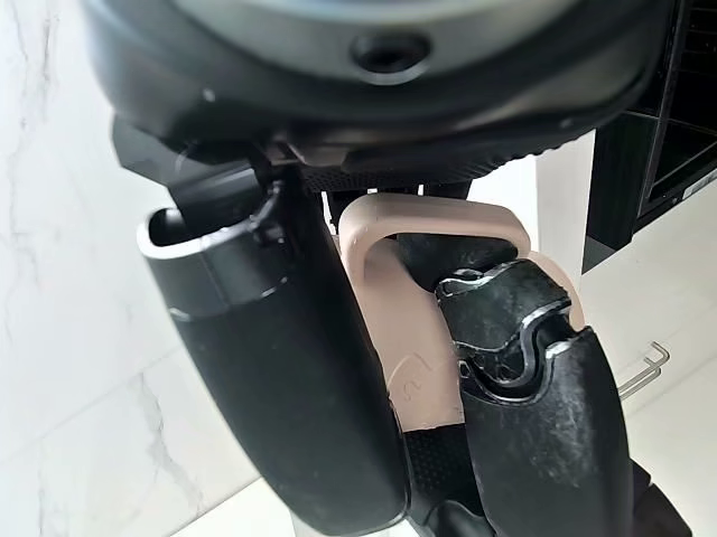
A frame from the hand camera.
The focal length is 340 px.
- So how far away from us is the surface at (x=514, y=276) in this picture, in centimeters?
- About 6.7 cm.
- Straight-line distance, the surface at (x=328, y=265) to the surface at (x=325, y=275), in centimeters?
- My estimate is 0.2 cm.
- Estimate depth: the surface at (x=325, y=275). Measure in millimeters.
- It's about 65 mm away.
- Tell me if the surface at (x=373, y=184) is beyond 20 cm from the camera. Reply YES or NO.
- NO.
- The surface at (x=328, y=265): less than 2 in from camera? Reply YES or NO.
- NO.
